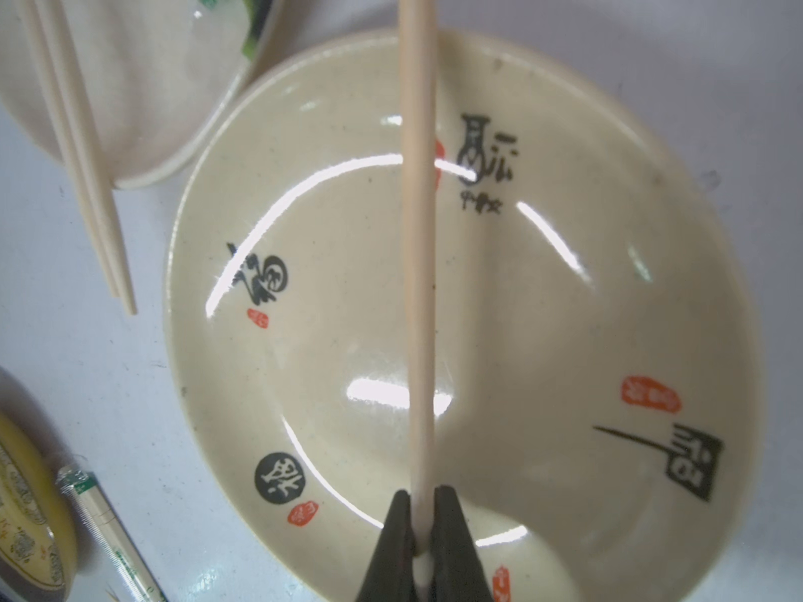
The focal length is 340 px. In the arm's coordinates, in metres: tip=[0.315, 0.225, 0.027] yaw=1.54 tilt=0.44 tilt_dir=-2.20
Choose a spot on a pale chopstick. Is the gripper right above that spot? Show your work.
Pale chopstick: pixel (56, 114)
Spot straight below the gripper: (417, 479)
Offset right in the image ≈ -0.110 m
Offset up in the image ≈ 0.102 m
Image right, in the arm's axes = (cos(yaw), sin(yaw)) = (cos(1.54), sin(1.54)) = (0.031, 1.000)
Image up, in the arm's axes = (-sin(yaw), cos(yaw)) = (-1.000, 0.031)
Move = offset right * image right + offset up * image up = -0.110 * (0.031, 1.000) + 0.102 * (-1.000, 0.031) = (-0.105, -0.107) m
Goal = tip + move = (0.315, 0.225) + (-0.105, -0.107) = (0.210, 0.118) m
Distance to move = sqrt((-0.105)^2 + (-0.107)^2) = 0.150 m
Lined up (within 0.02 m)? 0.150 >= 0.02, so no
